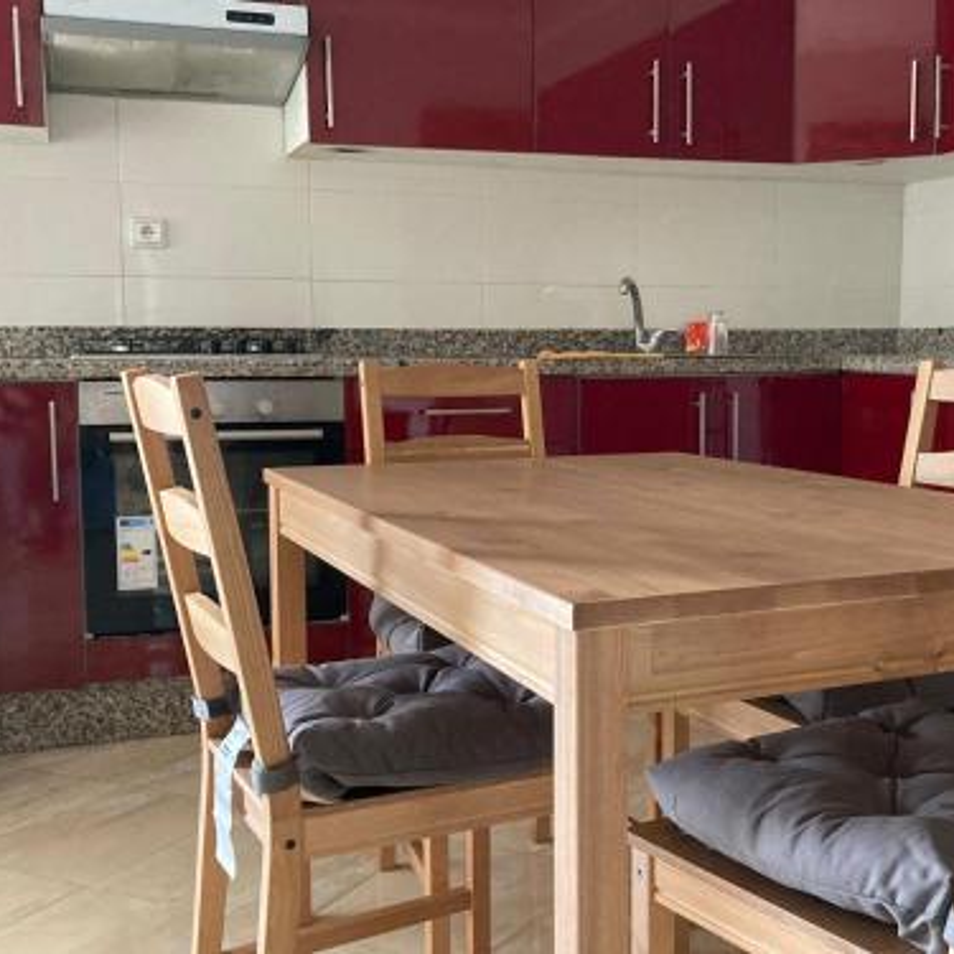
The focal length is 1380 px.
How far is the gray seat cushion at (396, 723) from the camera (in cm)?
162.2
